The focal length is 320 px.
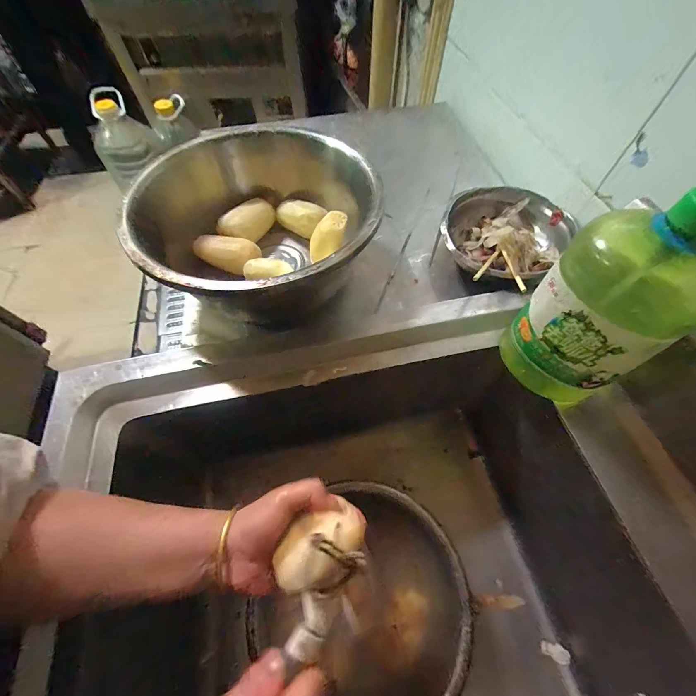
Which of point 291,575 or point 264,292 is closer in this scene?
point 291,575

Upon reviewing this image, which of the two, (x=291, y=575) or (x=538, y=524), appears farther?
(x=538, y=524)

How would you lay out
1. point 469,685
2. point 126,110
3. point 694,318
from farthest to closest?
point 126,110
point 469,685
point 694,318

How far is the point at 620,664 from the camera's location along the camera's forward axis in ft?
1.412

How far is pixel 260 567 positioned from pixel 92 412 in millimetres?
271

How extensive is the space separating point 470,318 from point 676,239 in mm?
218

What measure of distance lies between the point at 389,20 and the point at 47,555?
53.24 inches

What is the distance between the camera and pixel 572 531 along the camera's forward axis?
1.646 feet

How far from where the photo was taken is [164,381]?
38.5 cm

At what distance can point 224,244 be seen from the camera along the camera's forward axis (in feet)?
1.561

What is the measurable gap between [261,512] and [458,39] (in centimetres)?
103.3

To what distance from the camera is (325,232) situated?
461 mm

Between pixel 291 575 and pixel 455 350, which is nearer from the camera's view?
pixel 291 575

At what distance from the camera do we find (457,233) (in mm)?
556

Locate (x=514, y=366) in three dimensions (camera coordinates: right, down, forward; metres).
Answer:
(0.207, 0.022, 0.395)

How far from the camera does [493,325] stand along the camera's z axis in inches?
17.35

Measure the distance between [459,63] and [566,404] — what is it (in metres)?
0.855

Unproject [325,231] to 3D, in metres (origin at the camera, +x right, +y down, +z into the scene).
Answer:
(-0.033, -0.169, 0.461)

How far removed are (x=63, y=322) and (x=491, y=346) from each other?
1.887m

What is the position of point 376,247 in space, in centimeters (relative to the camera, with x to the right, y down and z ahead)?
(4.8, -17.2, 54.5)

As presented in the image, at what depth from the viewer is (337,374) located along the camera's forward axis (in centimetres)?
40.1

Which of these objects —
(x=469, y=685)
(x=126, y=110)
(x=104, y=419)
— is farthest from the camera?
(x=126, y=110)

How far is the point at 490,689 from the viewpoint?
45.2 cm
